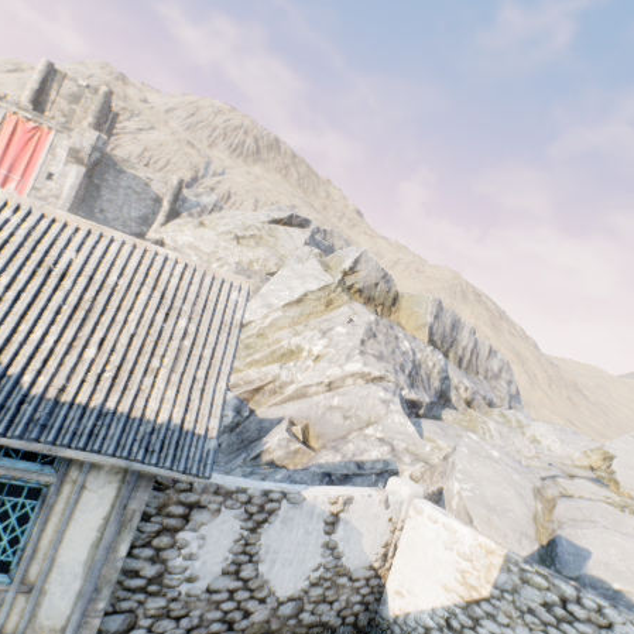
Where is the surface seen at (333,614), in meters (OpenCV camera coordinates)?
(0.41, 6.20, 9.99)

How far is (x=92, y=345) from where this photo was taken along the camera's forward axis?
7.34m

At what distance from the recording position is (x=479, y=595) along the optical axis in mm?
9575

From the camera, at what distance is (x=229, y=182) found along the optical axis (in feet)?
255

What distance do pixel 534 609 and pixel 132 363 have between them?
8861 millimetres

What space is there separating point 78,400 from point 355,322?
1731cm

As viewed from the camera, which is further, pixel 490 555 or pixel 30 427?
pixel 490 555

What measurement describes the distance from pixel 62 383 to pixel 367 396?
1278cm

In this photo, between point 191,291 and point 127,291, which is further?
point 191,291

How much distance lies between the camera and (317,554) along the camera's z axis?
9.52m

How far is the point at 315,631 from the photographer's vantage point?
980 centimetres

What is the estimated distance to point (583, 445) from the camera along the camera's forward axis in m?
20.2

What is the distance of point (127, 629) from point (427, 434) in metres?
13.5

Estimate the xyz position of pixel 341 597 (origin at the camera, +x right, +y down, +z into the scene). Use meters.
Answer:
(0.56, 5.89, 10.02)

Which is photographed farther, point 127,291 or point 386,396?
point 386,396

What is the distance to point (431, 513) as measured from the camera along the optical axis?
10407mm

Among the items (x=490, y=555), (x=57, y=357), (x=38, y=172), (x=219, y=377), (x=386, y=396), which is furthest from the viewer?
(x=38, y=172)

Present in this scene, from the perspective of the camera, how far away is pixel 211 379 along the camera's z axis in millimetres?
7890

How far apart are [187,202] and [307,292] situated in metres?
19.0

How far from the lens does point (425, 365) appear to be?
2556cm

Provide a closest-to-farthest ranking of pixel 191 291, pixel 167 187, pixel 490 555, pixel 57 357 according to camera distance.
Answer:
pixel 57 357
pixel 191 291
pixel 490 555
pixel 167 187

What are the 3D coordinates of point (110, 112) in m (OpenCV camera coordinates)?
(-19.91, -20.04, 44.43)

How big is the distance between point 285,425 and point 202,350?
9966 millimetres
